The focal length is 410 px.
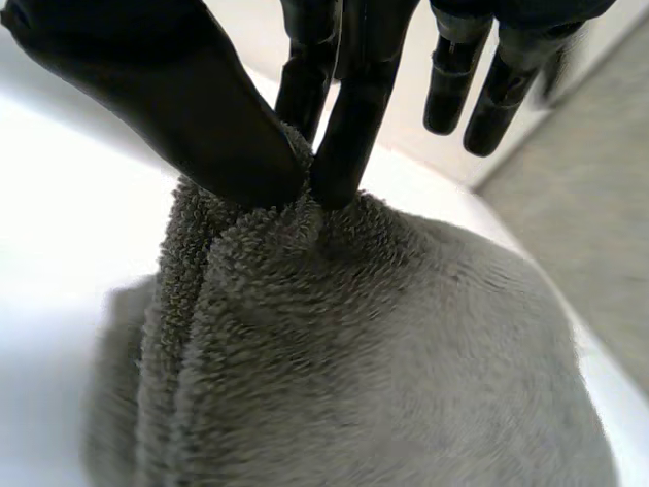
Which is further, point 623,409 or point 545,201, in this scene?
point 545,201

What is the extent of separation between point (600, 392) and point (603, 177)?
0.390 metres

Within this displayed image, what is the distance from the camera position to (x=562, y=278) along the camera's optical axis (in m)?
0.705

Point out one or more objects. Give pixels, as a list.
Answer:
- towel [377, 356]

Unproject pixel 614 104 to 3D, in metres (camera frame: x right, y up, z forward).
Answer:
(0.516, 0.247, 0.715)

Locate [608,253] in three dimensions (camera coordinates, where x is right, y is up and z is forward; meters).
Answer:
(0.462, -0.017, 0.658)

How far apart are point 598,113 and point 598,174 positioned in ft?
0.401

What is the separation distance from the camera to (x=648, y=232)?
0.620 metres

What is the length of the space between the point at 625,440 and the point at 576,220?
1.286ft

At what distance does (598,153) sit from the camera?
0.715m

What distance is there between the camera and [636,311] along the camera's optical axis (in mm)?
604

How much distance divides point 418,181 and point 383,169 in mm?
99

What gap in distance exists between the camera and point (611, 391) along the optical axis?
1.680ft

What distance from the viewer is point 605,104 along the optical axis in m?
0.729

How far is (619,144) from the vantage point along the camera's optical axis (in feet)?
2.262

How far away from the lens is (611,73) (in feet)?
2.415
